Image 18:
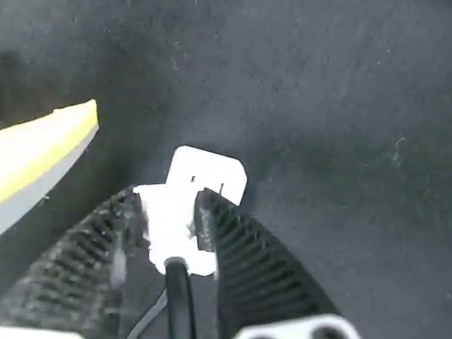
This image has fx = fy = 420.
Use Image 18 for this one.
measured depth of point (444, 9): 169 mm
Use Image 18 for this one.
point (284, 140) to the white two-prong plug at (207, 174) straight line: 37 mm
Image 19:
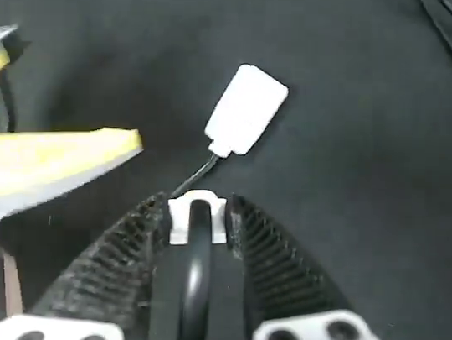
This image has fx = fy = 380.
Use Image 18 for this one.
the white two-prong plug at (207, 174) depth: 174 mm
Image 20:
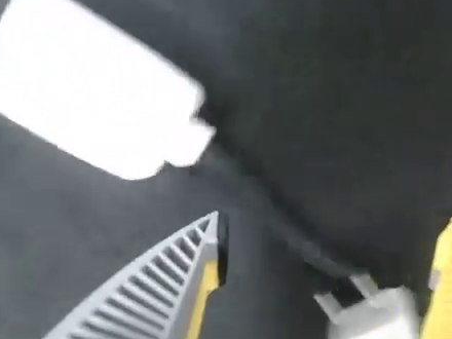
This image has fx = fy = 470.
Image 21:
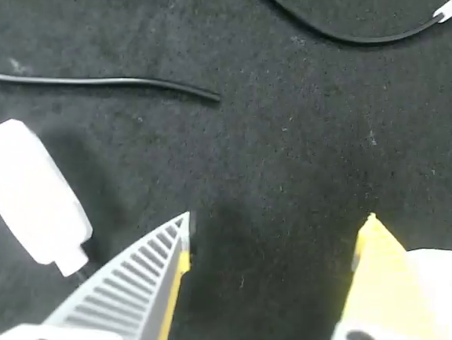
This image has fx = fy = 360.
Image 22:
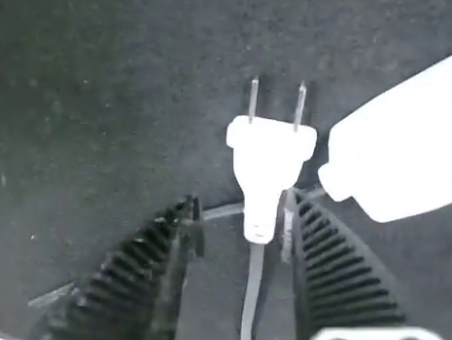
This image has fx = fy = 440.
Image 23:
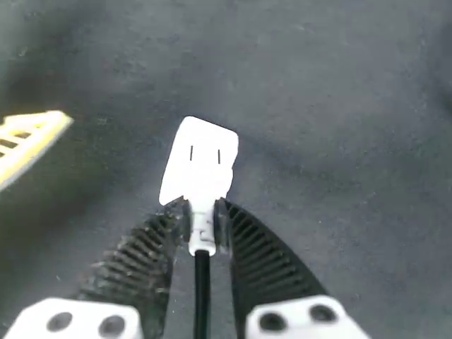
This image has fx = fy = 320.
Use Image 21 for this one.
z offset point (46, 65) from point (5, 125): 29 mm
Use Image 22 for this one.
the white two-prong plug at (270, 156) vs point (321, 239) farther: The white two-prong plug at (270, 156)
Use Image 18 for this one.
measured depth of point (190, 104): 176 mm
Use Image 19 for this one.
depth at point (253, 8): 233 mm
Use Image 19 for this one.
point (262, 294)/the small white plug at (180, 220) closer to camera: Point (262, 294)
